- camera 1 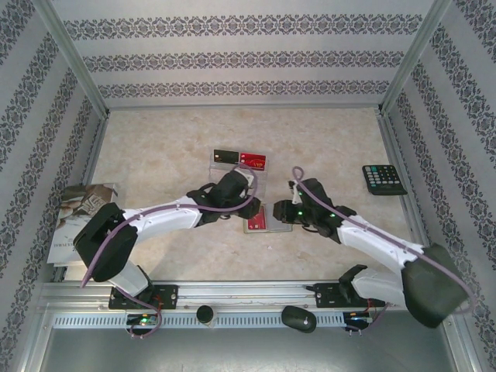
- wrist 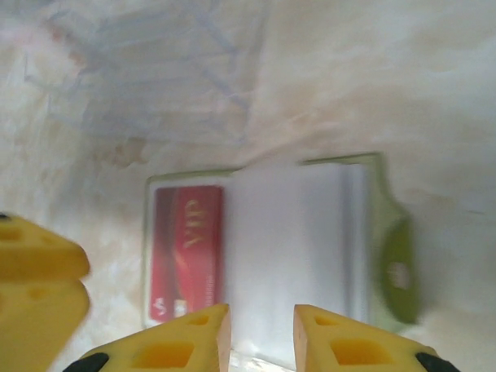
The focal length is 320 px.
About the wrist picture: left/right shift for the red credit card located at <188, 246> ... 4 cm to the left
